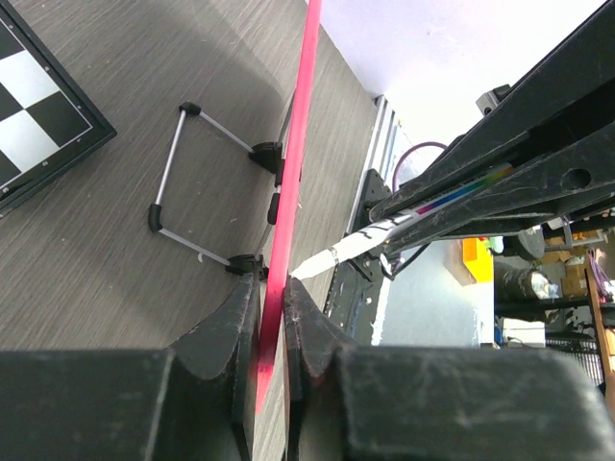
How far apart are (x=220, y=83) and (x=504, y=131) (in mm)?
386

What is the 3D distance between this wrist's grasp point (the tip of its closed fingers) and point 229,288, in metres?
0.290

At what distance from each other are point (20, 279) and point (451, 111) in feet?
2.614

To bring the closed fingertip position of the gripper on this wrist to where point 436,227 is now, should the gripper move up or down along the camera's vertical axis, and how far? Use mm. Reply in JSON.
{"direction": "up", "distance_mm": 20}

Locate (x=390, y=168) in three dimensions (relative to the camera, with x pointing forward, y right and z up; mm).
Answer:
(805, 156, 118)

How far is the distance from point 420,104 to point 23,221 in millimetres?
754

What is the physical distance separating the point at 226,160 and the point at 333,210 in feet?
0.677

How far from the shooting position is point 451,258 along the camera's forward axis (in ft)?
3.062

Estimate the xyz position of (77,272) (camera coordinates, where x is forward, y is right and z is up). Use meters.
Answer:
(0.310, -0.180, -0.033)

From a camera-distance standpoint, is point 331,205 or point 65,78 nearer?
point 65,78

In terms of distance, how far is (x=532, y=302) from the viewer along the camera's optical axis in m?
3.251

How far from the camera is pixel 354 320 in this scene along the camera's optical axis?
0.587m

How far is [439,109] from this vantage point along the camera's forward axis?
2.785 ft

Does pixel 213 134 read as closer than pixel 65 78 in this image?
No

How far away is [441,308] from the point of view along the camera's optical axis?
836mm

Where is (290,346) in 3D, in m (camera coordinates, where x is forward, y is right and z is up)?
(0.090, -0.004, -0.025)

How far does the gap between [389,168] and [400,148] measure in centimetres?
8.8

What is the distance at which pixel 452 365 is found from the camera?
34 millimetres

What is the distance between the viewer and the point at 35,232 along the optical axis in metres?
0.293

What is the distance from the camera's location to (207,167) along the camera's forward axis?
17.36 inches

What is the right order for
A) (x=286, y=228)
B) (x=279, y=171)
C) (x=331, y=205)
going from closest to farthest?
(x=286, y=228) → (x=279, y=171) → (x=331, y=205)

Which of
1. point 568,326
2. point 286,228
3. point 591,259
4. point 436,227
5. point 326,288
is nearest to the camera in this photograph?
point 286,228

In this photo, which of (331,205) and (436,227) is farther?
(331,205)

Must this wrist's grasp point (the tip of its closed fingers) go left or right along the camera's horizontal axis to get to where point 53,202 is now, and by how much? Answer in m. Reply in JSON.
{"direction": "left", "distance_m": 0.184}

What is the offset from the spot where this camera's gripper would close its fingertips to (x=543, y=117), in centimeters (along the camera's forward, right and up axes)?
(1.9, 10.5, 6.3)

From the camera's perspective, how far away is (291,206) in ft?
0.478

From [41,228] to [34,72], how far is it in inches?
4.71
